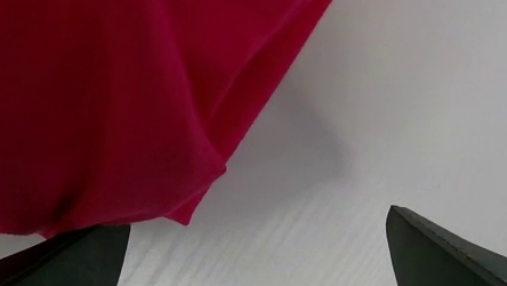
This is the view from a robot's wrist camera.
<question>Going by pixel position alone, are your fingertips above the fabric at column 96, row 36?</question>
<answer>No.</answer>
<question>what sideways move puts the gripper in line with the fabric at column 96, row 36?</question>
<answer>That's 1.7 inches to the left.</answer>
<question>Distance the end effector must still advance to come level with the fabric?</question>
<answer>Around 1.0 inches forward.</answer>
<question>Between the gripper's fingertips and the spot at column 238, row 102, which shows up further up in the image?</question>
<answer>In the image, the spot at column 238, row 102 appears further up.</answer>
